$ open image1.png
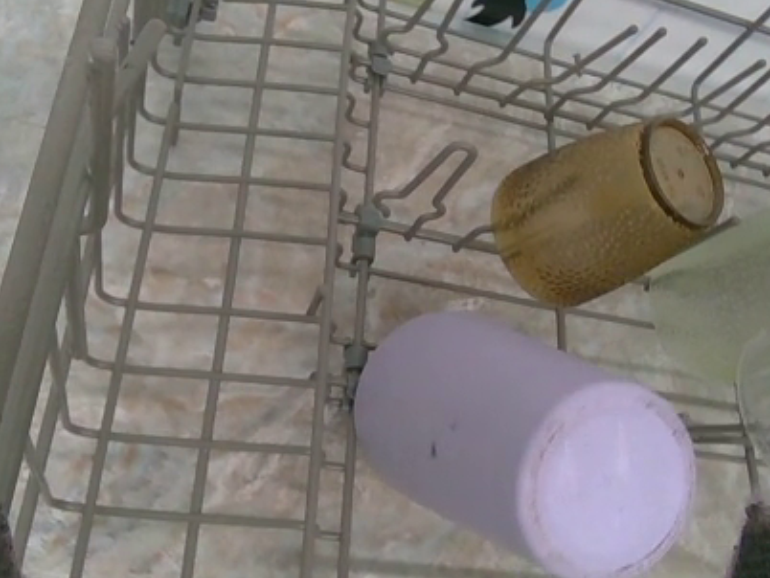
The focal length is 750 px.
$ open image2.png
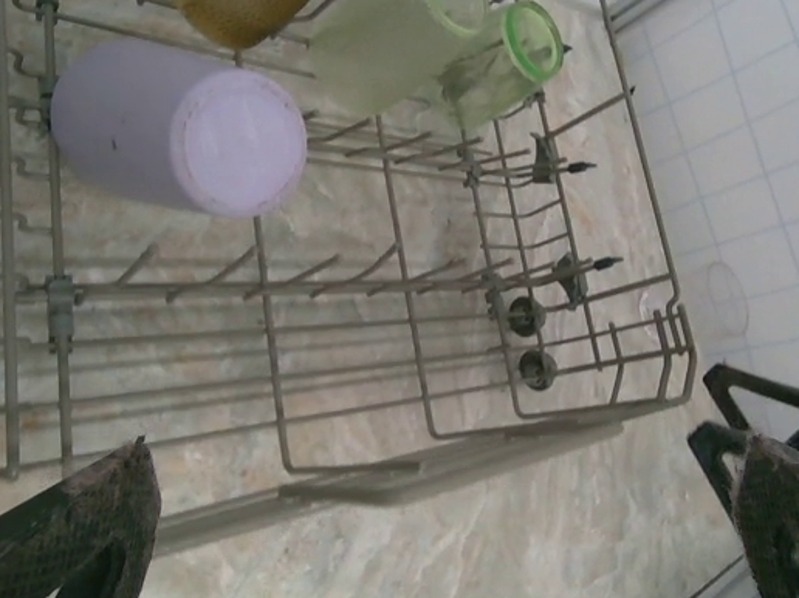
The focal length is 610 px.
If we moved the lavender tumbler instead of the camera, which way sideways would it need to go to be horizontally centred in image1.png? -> left
